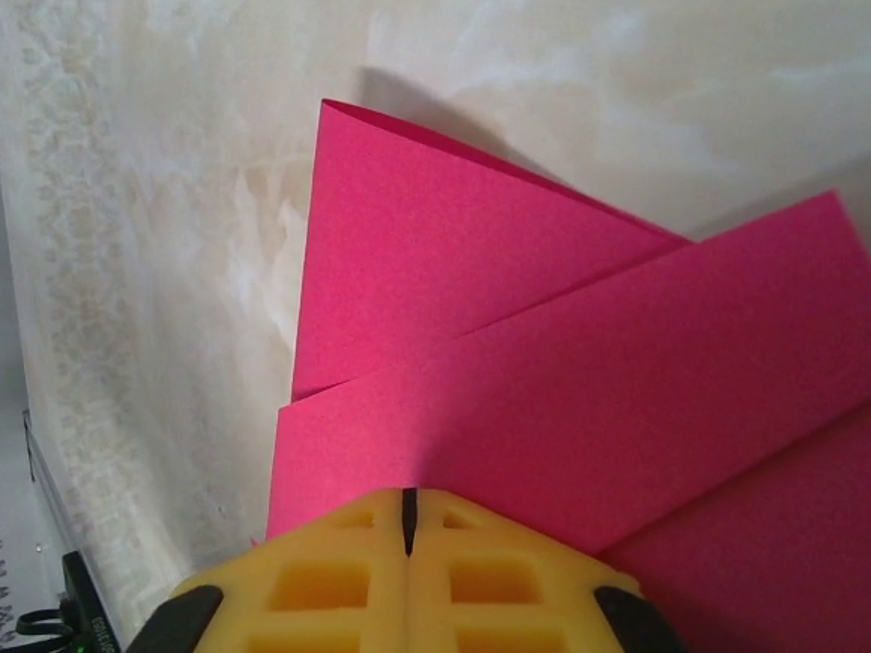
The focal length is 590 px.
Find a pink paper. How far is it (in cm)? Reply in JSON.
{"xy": [604, 406], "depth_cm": 6.7}
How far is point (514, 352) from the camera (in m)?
0.075
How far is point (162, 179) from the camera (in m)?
0.176
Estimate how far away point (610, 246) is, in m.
0.064
